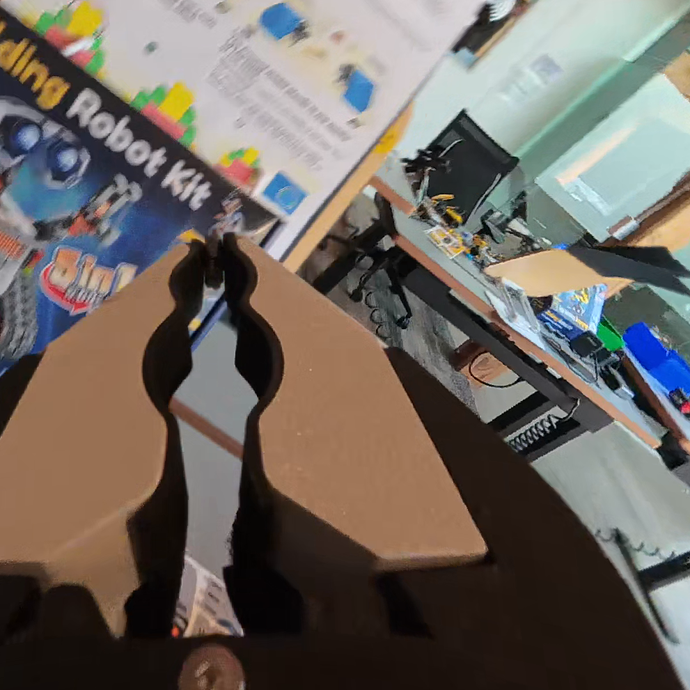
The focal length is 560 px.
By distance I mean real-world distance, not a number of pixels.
Operator: How far is the spot at pixel (x=128, y=160) located from the spot at pixel (x=164, y=654)?
Robot: I get 33.6 cm.
Operator: How far is the spot at pixel (x=434, y=615) located from the spot at pixel (x=145, y=255)?
Robot: I get 33.0 cm.
Operator: How far is the spot at pixel (x=89, y=654) located from the spot at pixel (x=224, y=19)?
Robot: I get 43.3 cm.
Operator: Is it the case that the spot at pixel (x=145, y=255) lies farther from the camera than the spot at pixel (x=489, y=552)? (Y/N)
Robot: Y
Operator: Find the distance between the spot at pixel (x=128, y=160) and the camera.
Robot: It's roughly 32.7 cm from the lens.
